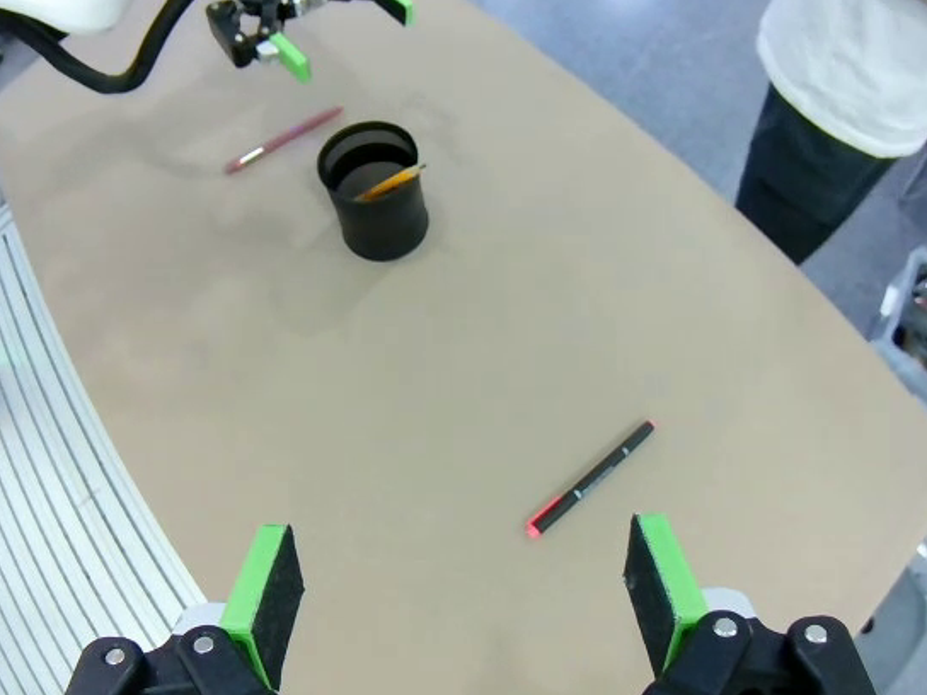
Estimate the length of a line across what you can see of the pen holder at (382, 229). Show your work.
Physical size ≈ 12.5 cm
Edge pixels: (353, 124), (404, 255)
Apparent size = √((404 - 353)² + (255 - 124)²) = 141 px
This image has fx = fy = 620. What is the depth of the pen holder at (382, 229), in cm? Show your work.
Depth = focal length × physical size / apparent size = 620 × 12.5 / 141 = 55.0 cm
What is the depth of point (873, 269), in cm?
153.4
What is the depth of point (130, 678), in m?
0.083
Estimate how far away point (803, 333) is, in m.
0.512
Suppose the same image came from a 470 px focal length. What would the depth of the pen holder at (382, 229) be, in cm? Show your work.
Depth = focal length × physical size / apparent size = 470 × 12.5 / 141 = 41.7 cm
